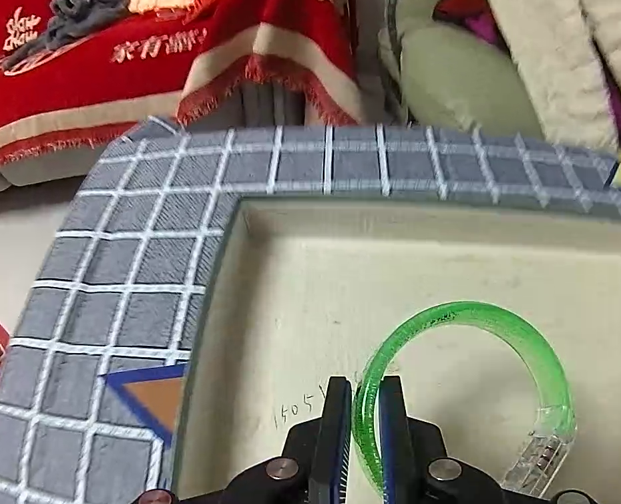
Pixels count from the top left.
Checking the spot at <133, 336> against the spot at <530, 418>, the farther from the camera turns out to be the spot at <133, 336>.
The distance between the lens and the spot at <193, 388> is 16 cm.
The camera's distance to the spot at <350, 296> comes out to 22 cm.
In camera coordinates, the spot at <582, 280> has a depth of 22 cm.
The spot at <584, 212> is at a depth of 22 cm.
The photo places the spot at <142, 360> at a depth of 20 cm.
